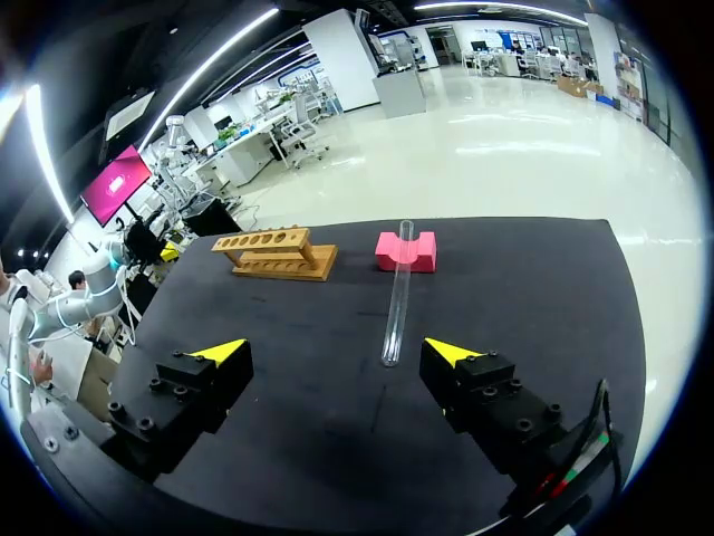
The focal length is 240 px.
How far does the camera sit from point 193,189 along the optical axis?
2.864 metres

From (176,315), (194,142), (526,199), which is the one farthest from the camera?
(194,142)

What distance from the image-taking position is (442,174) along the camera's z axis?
184.6 centimetres

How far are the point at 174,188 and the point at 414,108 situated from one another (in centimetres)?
372.0

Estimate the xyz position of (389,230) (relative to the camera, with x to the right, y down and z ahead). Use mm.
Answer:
(81, -49, 393)

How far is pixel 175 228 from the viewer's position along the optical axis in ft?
7.288

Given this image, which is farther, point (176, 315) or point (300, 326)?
point (176, 315)

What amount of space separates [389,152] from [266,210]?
1.569 metres

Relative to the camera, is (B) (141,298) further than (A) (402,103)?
No

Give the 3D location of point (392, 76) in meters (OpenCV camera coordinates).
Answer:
(0.751, -2.757, 2.700)

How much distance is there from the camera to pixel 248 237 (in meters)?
0.401

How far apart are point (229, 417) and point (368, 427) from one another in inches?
8.16

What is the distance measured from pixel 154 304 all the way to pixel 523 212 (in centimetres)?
205.1

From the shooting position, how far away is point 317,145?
340.8 cm

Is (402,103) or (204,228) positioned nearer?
(204,228)

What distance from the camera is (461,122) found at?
2.427 meters

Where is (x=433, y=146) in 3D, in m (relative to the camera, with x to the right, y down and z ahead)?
(0.991, -1.228, 2.220)

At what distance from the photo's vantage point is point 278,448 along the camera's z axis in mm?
212

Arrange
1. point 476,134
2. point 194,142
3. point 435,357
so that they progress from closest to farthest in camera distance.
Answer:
point 435,357
point 476,134
point 194,142

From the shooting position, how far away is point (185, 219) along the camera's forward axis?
208.0cm

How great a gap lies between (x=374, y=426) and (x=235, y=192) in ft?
13.364

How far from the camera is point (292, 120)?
3.075 meters

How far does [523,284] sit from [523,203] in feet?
5.206
